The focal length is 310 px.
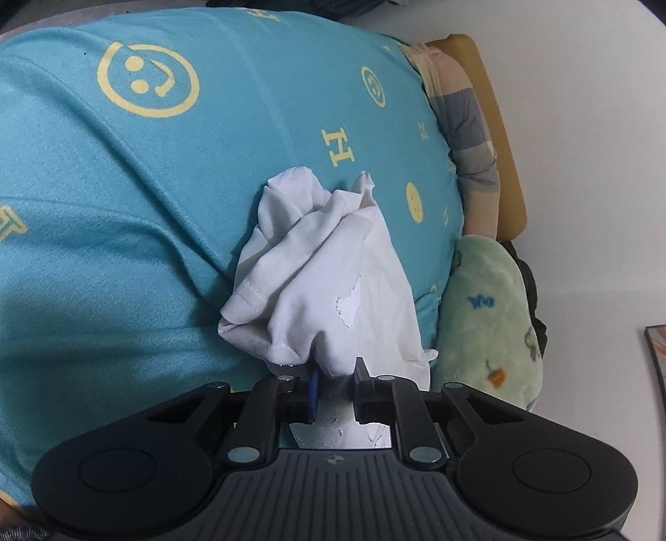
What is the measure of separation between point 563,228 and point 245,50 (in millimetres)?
1370

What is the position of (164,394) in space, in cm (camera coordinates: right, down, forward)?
(-9.5, 5.7, 14.4)

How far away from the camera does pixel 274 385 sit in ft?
0.318

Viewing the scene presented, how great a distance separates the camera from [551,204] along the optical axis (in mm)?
1042

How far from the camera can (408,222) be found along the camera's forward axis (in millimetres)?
459

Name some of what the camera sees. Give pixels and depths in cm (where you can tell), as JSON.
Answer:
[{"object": "teal blanket", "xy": [125, 233], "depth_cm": 12.8}, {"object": "striped pillow", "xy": [470, 137], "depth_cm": 71.0}, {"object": "tan headboard", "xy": [500, 137], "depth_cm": 93.6}, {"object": "green pillow", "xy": [487, 316], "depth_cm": 54.3}, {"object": "white garment", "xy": [329, 283]}]

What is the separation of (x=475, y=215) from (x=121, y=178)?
2.820 feet

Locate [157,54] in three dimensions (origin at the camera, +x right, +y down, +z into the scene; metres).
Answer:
(-0.125, -0.164, 0.140)

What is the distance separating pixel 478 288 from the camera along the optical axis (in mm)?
573

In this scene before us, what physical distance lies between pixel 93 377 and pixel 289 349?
0.104 meters

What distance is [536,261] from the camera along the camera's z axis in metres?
1.213

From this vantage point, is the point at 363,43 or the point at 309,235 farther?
the point at 363,43

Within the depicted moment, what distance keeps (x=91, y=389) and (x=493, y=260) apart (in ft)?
2.181

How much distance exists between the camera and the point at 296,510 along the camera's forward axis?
4.4 cm

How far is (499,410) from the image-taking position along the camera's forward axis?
0.251 ft

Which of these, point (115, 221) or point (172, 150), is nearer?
point (115, 221)

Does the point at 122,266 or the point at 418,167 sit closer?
the point at 122,266

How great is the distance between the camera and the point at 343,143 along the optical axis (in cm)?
32.1
